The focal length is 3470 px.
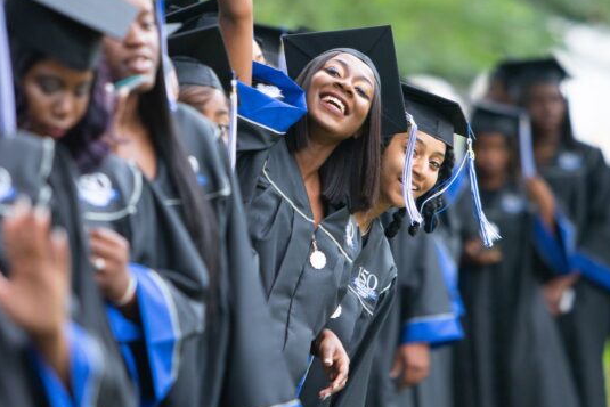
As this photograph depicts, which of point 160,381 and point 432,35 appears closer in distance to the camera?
point 160,381

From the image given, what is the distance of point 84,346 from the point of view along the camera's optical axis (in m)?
7.21

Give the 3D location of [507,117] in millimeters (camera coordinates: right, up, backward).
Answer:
(1112, 469, -19027)

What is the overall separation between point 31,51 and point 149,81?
0.92 metres

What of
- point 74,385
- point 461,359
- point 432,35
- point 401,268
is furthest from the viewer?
point 432,35

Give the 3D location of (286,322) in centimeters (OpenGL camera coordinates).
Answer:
(-6, -38, -1113)

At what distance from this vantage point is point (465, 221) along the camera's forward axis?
19299mm

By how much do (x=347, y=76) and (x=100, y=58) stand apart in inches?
124

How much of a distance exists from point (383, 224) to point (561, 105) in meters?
7.37

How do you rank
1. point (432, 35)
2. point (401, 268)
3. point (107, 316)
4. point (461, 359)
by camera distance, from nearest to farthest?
1. point (107, 316)
2. point (401, 268)
3. point (461, 359)
4. point (432, 35)

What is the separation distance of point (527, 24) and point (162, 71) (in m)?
21.7

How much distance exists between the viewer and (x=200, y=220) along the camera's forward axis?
906 cm

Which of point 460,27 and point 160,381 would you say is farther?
point 460,27

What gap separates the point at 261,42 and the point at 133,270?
17.9 ft

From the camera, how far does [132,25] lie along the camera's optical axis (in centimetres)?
891

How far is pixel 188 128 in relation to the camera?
9.58 metres

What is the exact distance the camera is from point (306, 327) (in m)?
11.2

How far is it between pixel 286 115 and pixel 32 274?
14.8ft

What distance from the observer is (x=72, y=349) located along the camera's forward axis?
7086 millimetres

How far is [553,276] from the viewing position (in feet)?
63.7

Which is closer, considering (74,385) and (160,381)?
(74,385)

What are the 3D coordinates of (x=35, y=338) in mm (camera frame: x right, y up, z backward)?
(-535, -267, -6906)

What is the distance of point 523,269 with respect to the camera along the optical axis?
1915cm
